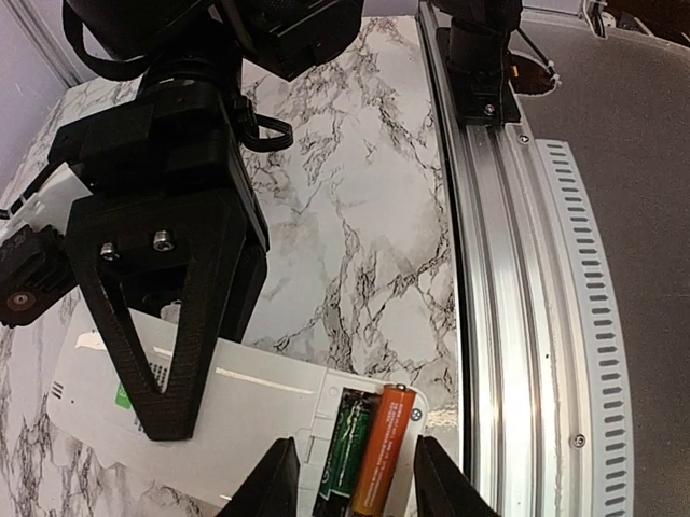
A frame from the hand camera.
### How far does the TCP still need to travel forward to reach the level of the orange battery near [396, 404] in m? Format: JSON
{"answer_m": 0.013}

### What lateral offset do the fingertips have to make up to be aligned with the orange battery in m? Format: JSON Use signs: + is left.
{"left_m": -0.012}

